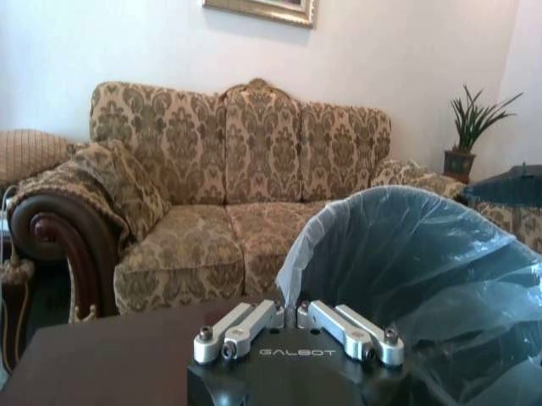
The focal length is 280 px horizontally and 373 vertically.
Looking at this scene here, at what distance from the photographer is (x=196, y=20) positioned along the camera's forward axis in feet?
6.032

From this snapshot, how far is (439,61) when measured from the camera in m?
2.514

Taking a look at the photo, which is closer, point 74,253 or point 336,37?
point 74,253

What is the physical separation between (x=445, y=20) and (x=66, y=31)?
2.923 meters

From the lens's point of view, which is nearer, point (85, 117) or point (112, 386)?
point (112, 386)

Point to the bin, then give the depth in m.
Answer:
[423, 280], 0.287 m

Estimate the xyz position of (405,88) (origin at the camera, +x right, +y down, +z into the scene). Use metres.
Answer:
(1.179, -0.780, 2.456)

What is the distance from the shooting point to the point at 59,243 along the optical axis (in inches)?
40.95

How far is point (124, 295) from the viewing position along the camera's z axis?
1.110 meters

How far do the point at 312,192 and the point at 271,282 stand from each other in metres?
0.776

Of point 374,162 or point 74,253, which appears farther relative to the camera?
point 374,162

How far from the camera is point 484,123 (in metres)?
2.457

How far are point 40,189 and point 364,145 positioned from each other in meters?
1.869

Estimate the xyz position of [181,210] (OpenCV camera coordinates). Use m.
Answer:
(-0.523, 0.024, 1.561)

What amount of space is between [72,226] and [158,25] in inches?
46.57

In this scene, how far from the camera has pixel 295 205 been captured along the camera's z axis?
1779 mm

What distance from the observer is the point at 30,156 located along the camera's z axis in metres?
1.330

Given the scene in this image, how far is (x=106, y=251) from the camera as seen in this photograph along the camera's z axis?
110.9cm
